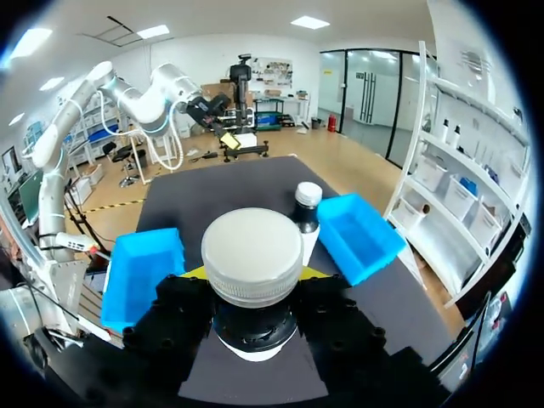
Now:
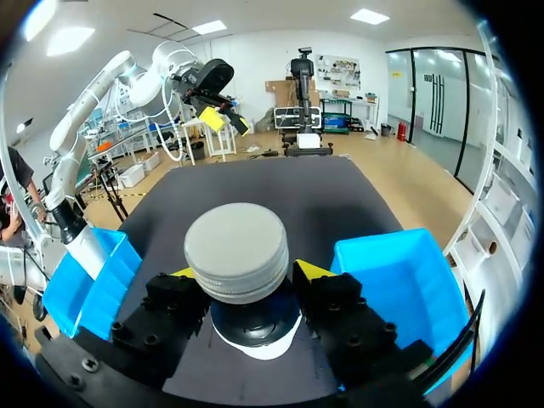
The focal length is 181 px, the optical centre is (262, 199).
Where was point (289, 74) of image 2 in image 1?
[226, 78]
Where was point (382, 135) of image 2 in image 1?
[313, 128]
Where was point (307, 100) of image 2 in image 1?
[244, 103]
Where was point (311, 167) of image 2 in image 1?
[271, 167]
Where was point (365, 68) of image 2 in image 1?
[298, 68]
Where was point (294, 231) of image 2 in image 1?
[278, 208]
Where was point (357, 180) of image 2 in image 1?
[306, 173]
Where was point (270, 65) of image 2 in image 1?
[207, 68]
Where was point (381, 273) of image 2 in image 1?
[336, 221]
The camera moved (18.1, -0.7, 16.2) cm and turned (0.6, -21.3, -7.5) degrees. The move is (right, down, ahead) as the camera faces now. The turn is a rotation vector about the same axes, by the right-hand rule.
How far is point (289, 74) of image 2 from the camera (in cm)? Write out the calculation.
Same point in image 1: (226, 78)
Lens distortion: too large to triangulate
Depth by eye: about 319.1 cm
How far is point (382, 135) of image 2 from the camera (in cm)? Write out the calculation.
Same point in image 1: (313, 128)
Lens distortion: too large to triangulate
Depth by eye: about 322.4 cm
